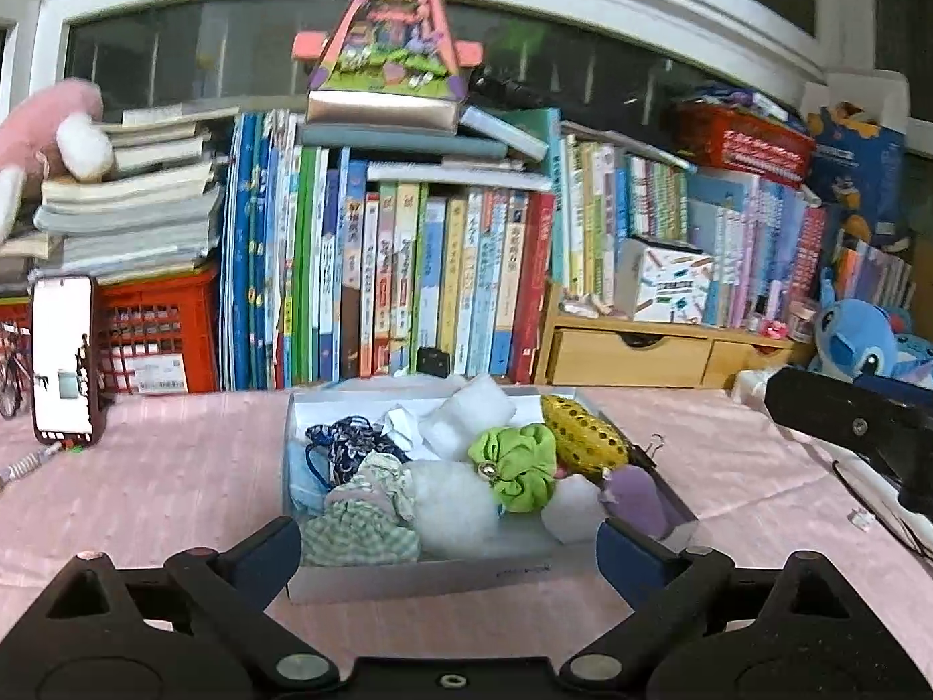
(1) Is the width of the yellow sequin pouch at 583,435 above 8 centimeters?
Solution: No
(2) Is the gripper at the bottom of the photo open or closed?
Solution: The gripper is open.
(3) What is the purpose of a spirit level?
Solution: A spirit level is used to check whether a surface is perfectly horizontal or vertical.
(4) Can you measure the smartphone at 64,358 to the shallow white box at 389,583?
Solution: About 36.3 centimeters.
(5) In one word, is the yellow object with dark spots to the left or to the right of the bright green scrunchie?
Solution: Right
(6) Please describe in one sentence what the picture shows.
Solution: A shallow white box holding assorted soft items rests on a pink-covered table in front of rows of books, with a gripper visible in the foreground.
